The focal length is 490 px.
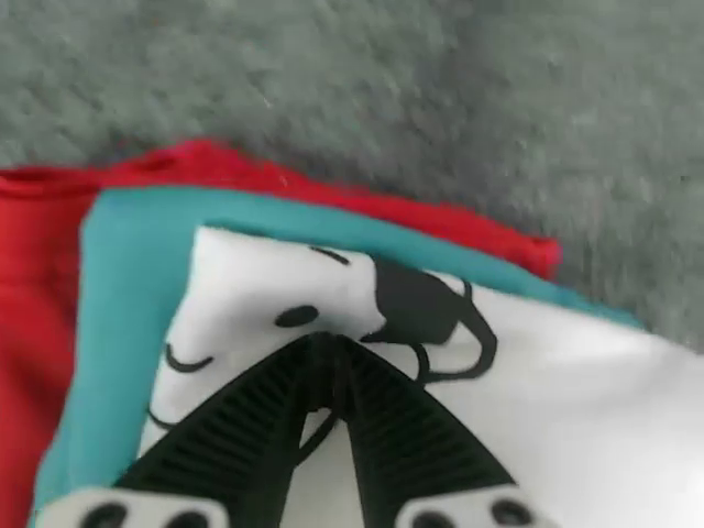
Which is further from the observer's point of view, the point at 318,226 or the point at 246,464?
the point at 318,226

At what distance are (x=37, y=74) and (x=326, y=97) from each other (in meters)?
0.073

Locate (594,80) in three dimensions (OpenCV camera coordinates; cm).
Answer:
(7.9, -6.3, 17.0)

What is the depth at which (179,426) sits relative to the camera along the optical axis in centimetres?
9.1

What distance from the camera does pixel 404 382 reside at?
0.361 feet

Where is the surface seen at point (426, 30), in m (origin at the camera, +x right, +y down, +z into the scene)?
(0.019, -0.071, 0.152)

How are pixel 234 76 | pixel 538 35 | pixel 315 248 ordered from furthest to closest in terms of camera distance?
pixel 538 35, pixel 234 76, pixel 315 248

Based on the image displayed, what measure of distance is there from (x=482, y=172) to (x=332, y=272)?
75mm

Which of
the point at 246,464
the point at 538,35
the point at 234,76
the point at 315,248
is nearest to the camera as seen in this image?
the point at 246,464

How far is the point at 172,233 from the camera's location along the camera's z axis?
9.5 cm

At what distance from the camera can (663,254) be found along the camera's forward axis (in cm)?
18.3

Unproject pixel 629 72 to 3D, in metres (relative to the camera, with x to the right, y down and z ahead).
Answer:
(0.094, -0.068, 0.174)

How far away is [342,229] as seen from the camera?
0.362ft

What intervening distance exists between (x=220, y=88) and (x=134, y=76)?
0.021 meters

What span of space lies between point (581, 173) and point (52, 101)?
0.159 meters

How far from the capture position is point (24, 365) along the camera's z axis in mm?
104

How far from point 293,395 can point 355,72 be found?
0.094 meters

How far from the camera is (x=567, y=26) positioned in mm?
166

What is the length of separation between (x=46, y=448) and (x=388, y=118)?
0.121m

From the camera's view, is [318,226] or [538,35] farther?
[538,35]

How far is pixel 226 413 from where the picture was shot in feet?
0.317

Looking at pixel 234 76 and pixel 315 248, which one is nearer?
pixel 315 248

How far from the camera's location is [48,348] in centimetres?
10.6
